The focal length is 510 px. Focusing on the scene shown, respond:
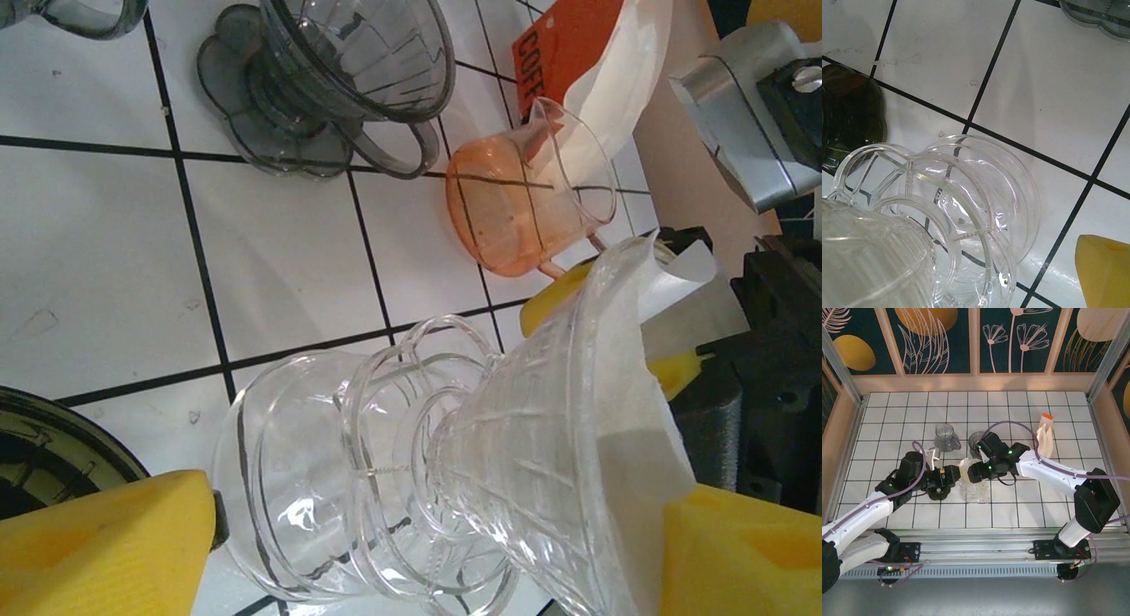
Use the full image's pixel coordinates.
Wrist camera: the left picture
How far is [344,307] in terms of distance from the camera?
0.907 ft

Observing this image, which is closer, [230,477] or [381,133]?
[230,477]

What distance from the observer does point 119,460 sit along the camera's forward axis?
0.118 metres

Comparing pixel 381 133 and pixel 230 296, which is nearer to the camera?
pixel 230 296

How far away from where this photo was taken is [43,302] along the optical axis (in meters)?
0.183

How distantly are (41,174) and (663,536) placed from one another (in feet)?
0.756

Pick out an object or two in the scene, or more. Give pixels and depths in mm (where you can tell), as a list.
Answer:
- dripper [386,475]
- filter [635,385]: 86 mm
- orange measuring cup [514,205]: 403 mm

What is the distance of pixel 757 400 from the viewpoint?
4.33 inches

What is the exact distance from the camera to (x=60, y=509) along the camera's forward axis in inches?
2.93

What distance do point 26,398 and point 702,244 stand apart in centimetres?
20.2

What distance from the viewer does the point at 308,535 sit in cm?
23.2

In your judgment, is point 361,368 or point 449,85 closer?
point 449,85

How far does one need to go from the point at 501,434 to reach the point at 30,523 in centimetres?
9.7

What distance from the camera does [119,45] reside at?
0.735ft

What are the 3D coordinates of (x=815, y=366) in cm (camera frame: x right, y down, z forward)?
(8.5, 1.2, 10.5)

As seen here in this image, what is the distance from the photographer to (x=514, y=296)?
38.6cm

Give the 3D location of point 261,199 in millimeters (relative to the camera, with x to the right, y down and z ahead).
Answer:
(-74, -56, 256)

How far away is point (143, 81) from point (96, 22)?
0.133 ft
